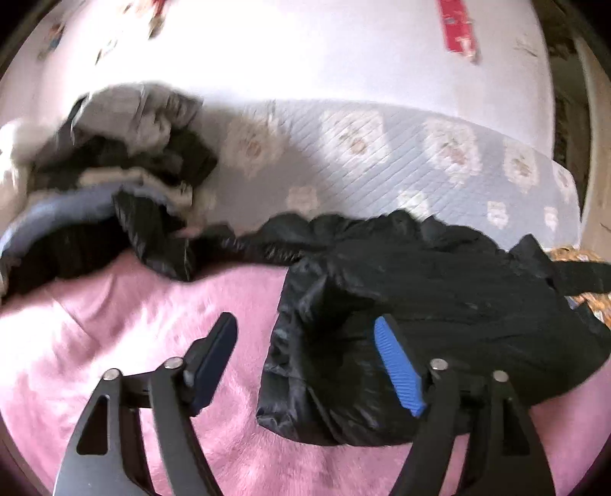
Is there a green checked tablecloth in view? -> No, there is no green checked tablecloth in view.
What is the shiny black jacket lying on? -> A pink blanket
For this image, determine the depth of the large shiny black puffer jacket at pixel 438,305. -> 269 mm
I'd like the distance from the camera to the point at 498,302. -> 284 mm
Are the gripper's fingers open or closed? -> Open
